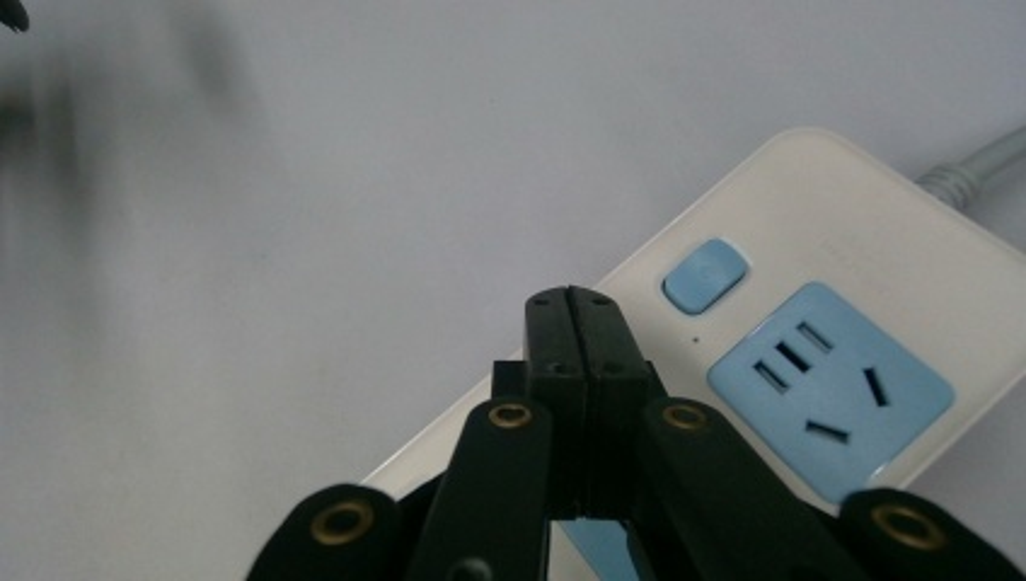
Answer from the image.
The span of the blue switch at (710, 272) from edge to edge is 1.1 cm.
